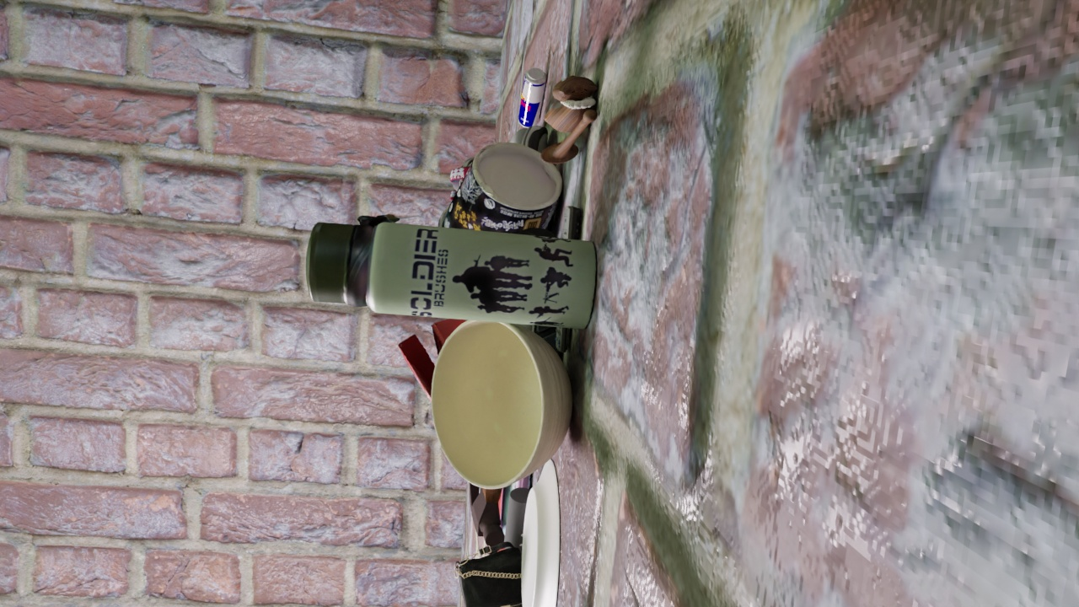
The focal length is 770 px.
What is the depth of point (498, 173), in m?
1.011
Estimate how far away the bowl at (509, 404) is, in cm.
70.3
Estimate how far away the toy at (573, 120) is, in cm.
71.0
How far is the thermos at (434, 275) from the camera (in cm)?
64.1
